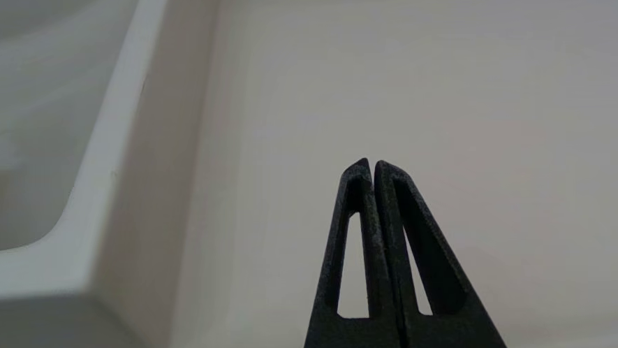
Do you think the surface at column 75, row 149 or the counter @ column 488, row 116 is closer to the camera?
the counter @ column 488, row 116

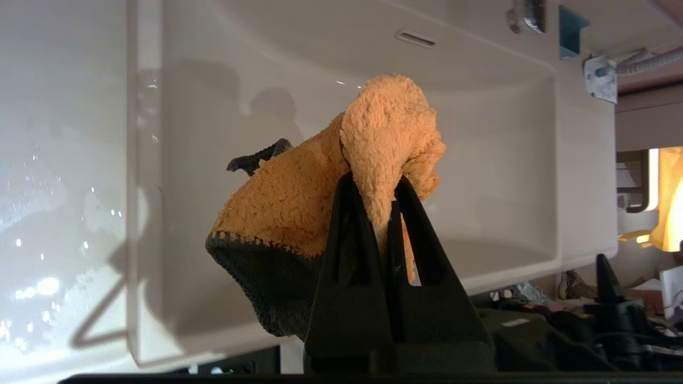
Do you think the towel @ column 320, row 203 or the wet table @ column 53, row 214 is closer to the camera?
the towel

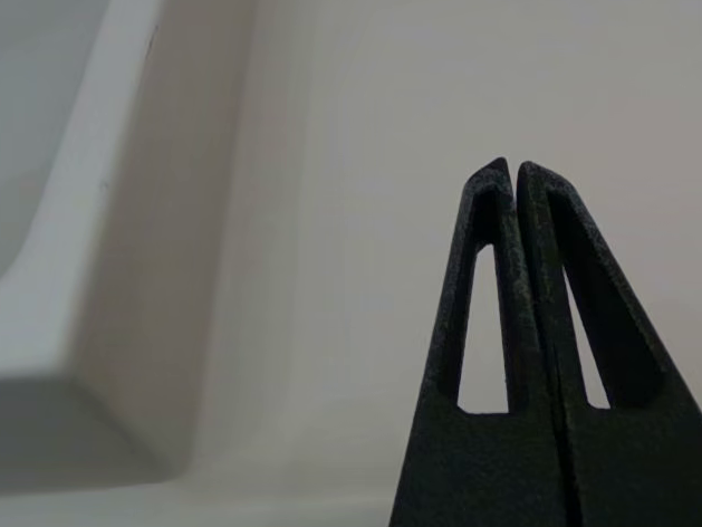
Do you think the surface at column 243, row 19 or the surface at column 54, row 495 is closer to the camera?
the surface at column 54, row 495

